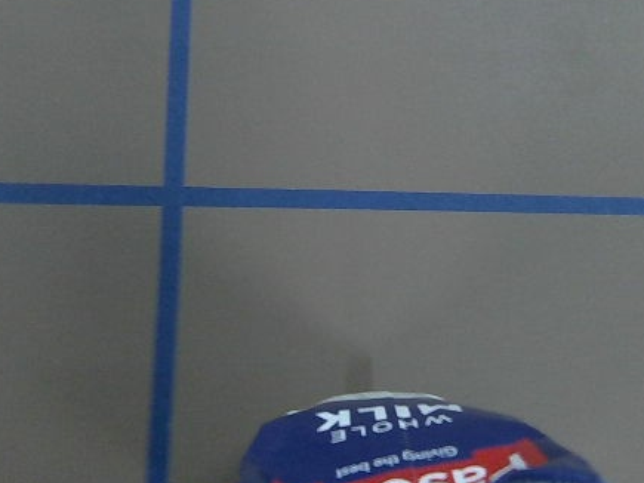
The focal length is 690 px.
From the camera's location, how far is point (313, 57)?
1.183 ft

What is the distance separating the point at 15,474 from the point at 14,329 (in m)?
0.065

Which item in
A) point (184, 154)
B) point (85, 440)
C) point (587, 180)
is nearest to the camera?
point (85, 440)

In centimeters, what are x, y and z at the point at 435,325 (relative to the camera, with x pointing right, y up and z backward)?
(5.8, -4.3, -34.8)

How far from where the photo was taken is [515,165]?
14.36 inches

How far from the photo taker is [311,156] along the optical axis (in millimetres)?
353

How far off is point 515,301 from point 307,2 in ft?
0.629

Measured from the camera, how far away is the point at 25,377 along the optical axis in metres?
0.325

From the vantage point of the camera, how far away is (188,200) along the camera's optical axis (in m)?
0.343

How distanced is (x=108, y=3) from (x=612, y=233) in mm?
289

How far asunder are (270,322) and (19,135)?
150mm

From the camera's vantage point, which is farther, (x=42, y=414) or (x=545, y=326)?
(x=545, y=326)

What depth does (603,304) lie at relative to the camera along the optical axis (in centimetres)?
36.0

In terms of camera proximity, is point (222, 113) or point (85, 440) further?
point (222, 113)

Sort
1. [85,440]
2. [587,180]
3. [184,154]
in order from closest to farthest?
[85,440], [184,154], [587,180]

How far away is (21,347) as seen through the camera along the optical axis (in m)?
0.326

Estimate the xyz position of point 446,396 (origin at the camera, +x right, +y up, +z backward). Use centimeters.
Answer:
(6.3, -7.8, -34.4)

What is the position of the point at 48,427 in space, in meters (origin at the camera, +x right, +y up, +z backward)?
(-0.125, -0.085, -0.323)

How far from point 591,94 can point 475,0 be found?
0.082m

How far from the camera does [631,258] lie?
36.5 centimetres

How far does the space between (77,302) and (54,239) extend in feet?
0.107

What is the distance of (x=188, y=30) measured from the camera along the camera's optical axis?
355 millimetres
